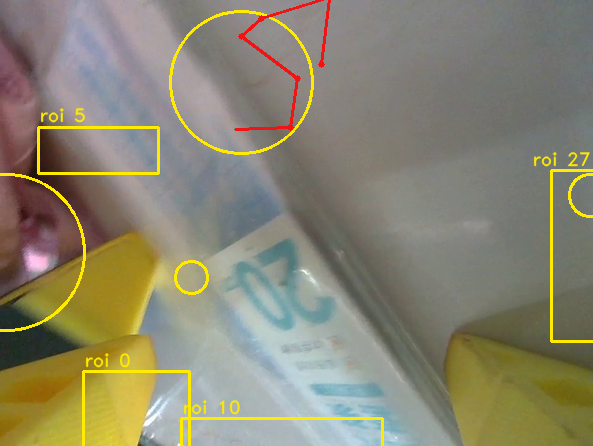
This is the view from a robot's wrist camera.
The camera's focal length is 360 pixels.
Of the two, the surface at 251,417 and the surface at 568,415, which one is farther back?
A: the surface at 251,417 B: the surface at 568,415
A

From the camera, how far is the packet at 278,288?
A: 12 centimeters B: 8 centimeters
A

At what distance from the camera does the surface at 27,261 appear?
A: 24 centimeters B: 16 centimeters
B

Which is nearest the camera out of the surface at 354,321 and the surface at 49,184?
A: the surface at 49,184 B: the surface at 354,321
B

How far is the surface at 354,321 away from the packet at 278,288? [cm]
3 centimeters

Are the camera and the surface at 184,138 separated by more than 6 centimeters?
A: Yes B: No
A

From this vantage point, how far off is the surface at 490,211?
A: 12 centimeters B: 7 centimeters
B

